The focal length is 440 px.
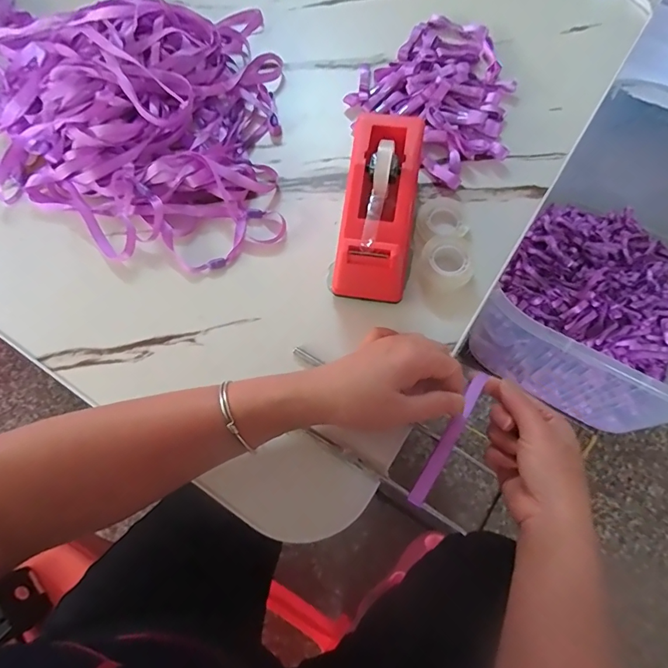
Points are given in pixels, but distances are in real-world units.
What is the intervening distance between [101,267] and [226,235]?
0.118m

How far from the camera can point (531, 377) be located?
695 millimetres

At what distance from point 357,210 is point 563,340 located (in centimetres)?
32.0

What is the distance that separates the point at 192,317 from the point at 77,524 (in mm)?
178

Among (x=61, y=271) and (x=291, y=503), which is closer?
(x=291, y=503)

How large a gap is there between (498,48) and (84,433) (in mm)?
562

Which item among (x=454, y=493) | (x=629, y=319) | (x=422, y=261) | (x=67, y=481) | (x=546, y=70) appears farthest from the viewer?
(x=454, y=493)

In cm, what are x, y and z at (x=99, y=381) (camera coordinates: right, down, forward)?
(-19.9, 4.0, 37.1)

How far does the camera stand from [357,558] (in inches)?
38.39

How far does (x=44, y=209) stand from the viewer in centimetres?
43.3

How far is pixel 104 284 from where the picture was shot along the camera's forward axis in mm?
401

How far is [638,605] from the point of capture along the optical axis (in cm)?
94.1

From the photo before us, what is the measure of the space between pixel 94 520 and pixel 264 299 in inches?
8.13

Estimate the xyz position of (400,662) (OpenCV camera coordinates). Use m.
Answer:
(0.062, 0.307, 0.408)

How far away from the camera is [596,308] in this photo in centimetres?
70.0

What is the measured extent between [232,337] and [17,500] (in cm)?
18.4

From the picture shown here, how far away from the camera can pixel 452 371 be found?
1.048 ft

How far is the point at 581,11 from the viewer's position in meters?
0.524

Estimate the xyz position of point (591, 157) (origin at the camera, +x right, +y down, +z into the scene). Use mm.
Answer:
(831, -570, 1411)

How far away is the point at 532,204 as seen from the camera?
1.385ft

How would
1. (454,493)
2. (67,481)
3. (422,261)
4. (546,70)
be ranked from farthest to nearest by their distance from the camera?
(454,493)
(546,70)
(422,261)
(67,481)

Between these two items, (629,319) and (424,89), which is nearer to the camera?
(424,89)
